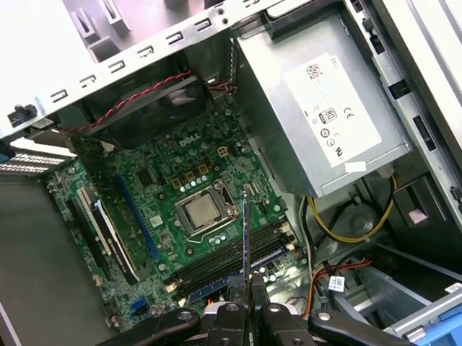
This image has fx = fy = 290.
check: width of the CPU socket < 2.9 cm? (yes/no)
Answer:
No.
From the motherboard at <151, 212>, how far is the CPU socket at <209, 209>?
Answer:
7.1 cm.
